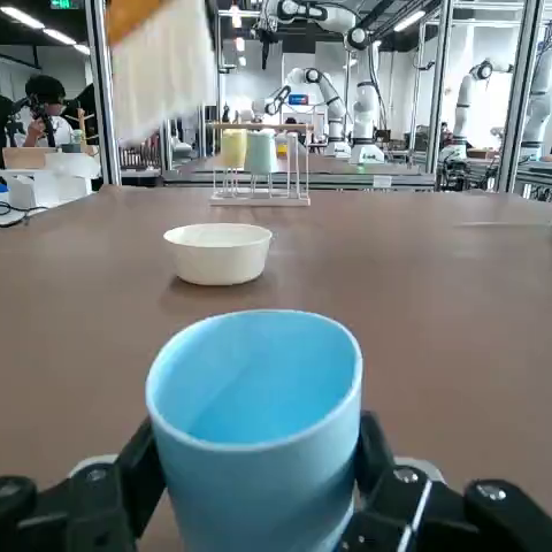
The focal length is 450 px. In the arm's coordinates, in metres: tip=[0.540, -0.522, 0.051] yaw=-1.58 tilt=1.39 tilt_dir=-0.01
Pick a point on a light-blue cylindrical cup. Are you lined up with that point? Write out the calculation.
Light-blue cylindrical cup: pixel (255, 390)
Spot straight below the gripper: (268, 547)
Gap right in the picture ~ -0.005 m
Gap up in the picture ~ 0.022 m
Picture right, in the arm's axes = (cos(yaw), sin(yaw)) = (cos(-1.58), sin(-1.58)) = (-0.009, -1.000)
Picture up, in the arm's axes = (-sin(yaw), cos(yaw)) = (1.000, -0.009)
Move = gap right * picture right + gap up * picture up = -0.005 * (-0.009, -1.000) + 0.022 * (1.000, -0.009) = (0.022, 0.005) m
Target = tip + move = (0.540, -0.522) + (0.022, 0.005) = (0.562, -0.517) m
Distance to move = sqrt(0.022**2 + 0.005**2) = 0.023 m
Lined up (within 0.02 m)? 0.023 >= 0.02, so no
